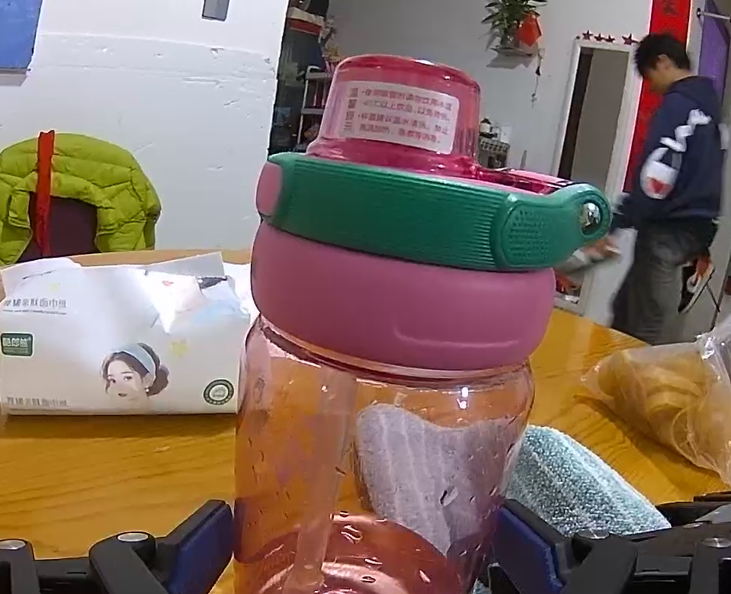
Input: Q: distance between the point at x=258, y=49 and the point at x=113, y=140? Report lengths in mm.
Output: around 573 millimetres
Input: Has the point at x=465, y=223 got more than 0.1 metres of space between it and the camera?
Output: no
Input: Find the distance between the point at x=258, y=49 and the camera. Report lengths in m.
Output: around 1.729 metres
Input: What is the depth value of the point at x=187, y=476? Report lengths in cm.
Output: around 27.1 centimetres
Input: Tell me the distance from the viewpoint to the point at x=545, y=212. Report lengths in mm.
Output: around 88 millimetres
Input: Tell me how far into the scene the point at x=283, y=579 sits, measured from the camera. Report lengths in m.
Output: around 0.109 metres
